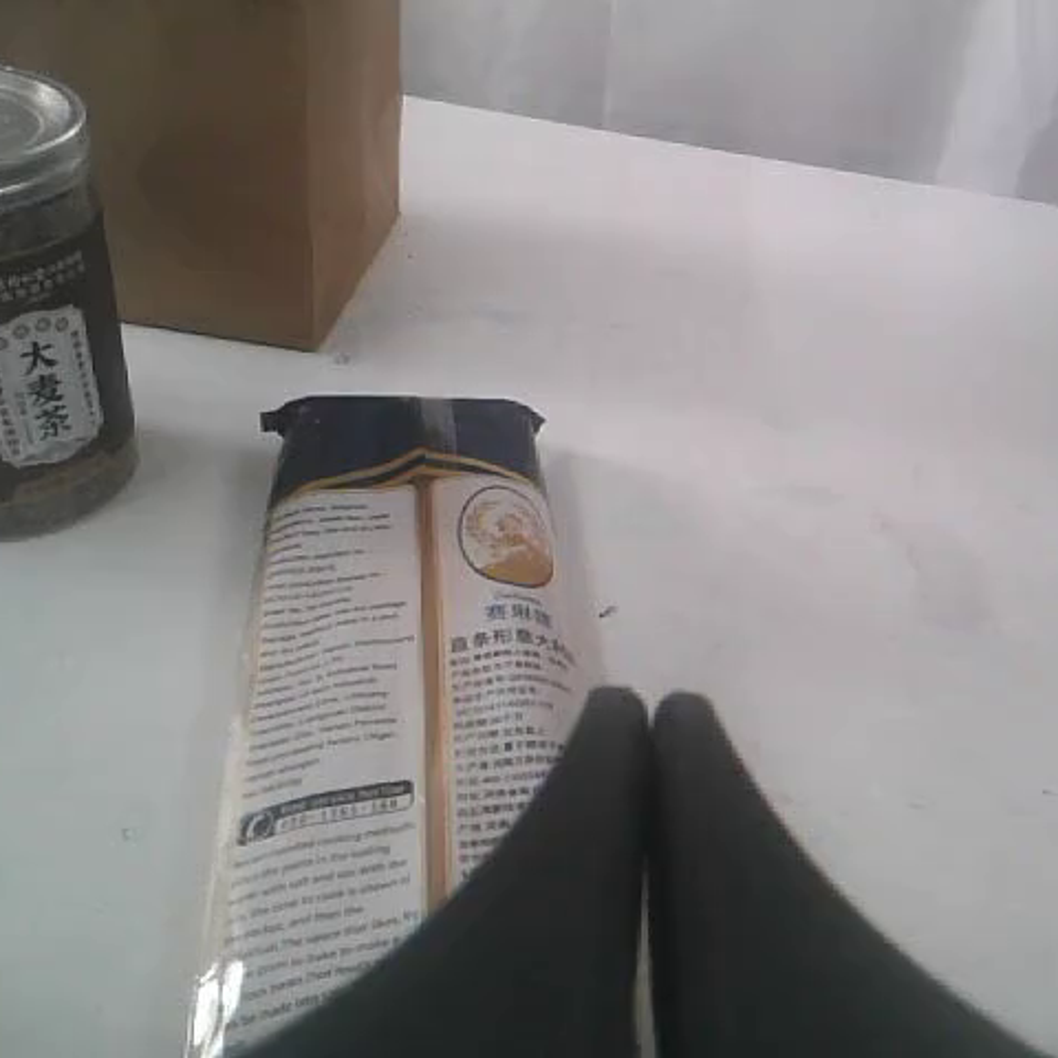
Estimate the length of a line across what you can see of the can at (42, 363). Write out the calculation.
Actual span ~ 13.5 cm
Edges: (42, 78), (42, 532)
Span in pixels = 532 - 78 = 454 px
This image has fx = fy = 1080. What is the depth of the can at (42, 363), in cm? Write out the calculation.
Distance = focal length * actual span / span in pixels = 1080 * 13.5 / 454 = 32.1 cm
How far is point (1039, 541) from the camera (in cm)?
42.2
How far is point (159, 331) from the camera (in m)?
0.442
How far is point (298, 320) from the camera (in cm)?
43.7
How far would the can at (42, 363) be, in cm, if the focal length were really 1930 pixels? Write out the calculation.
Distance = focal length * actual span / span in pixels = 1930 * 13.5 / 454 = 57.4 cm
